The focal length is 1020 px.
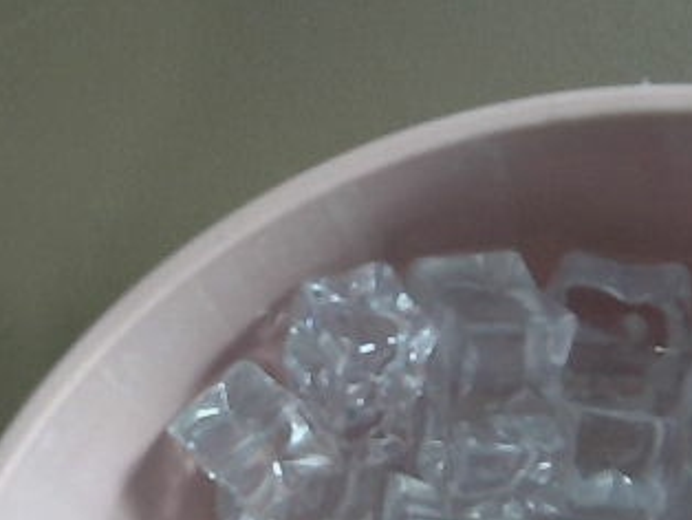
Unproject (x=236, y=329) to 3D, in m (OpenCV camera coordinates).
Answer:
(-0.018, 0.011, 0.164)

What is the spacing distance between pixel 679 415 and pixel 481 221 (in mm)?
47

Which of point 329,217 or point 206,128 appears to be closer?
point 329,217

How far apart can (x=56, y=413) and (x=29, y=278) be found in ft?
0.34

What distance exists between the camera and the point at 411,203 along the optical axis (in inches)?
5.85

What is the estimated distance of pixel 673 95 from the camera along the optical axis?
12.7cm

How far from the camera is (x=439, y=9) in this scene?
0.23m

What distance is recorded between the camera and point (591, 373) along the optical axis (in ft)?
0.57

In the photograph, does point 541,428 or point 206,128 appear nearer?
point 541,428

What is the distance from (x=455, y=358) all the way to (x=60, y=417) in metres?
0.07

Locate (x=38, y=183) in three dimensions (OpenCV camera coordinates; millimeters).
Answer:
(-68, -17, 228)

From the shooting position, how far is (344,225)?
14.6 cm

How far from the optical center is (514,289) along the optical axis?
175 millimetres

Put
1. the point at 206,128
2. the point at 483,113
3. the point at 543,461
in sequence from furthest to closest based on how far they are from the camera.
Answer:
the point at 206,128 > the point at 543,461 > the point at 483,113

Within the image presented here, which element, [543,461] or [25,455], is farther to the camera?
[543,461]

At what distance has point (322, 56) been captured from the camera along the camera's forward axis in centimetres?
22.7

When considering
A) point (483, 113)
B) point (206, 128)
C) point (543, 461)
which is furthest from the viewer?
point (206, 128)

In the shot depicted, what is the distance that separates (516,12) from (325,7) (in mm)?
42

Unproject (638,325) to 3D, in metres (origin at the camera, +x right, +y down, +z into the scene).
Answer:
(0.051, 0.011, 0.177)

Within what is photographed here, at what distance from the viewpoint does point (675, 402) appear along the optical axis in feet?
0.56

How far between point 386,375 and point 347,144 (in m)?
0.07

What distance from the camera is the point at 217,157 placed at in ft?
0.74

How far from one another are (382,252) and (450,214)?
1.4cm
